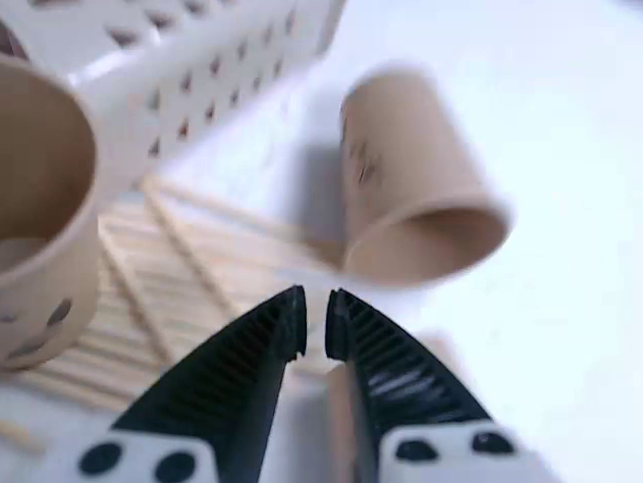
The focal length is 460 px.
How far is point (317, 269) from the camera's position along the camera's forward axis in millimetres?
228

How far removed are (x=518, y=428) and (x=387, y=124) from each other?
155 mm

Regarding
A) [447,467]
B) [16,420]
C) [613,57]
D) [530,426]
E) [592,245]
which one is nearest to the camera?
[447,467]

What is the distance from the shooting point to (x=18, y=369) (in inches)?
7.11

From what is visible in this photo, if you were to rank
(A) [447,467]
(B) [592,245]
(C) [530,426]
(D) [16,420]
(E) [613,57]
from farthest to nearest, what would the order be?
(E) [613,57] > (B) [592,245] > (C) [530,426] > (D) [16,420] > (A) [447,467]

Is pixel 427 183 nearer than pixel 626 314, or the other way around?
pixel 427 183

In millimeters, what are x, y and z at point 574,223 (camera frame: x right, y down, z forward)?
(152, -11, 280)

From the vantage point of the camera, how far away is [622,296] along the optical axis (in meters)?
0.267

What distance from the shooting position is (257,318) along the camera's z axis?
121 mm

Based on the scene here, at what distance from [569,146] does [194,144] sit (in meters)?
0.240

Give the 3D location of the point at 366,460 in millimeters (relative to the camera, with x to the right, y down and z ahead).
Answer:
(8, 38, 81)

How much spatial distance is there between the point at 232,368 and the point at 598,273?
0.808 feet

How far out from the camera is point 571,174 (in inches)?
11.68

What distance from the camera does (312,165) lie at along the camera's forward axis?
0.826ft

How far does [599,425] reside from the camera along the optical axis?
0.759ft

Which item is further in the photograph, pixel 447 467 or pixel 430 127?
pixel 430 127

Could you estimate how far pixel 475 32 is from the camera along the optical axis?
33.3cm

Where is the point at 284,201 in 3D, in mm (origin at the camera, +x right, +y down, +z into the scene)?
(-19, -21, 238)

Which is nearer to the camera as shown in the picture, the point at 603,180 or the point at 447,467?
the point at 447,467

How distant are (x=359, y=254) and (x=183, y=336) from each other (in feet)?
0.302

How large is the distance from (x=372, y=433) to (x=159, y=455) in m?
0.035

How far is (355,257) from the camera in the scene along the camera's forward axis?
0.763 feet

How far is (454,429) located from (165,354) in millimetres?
147
